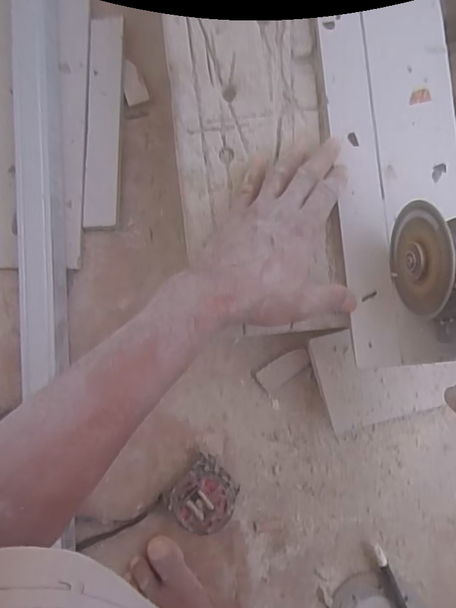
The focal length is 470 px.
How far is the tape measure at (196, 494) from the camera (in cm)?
47.2
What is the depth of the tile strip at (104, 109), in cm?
51.5
